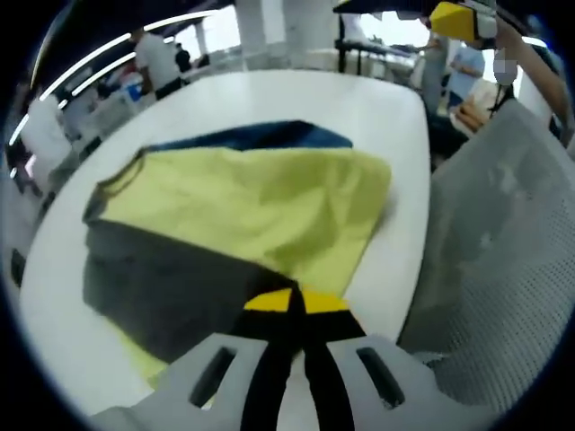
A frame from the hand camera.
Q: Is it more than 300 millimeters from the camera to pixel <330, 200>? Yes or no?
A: no
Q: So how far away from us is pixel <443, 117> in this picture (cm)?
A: around 84.2 centimeters
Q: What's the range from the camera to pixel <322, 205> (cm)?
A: around 15.9 centimeters
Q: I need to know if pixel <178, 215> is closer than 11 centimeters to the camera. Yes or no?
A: no
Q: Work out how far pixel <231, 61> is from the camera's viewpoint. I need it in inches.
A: around 72.1 inches
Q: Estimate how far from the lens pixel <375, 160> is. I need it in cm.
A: around 14.6 centimeters
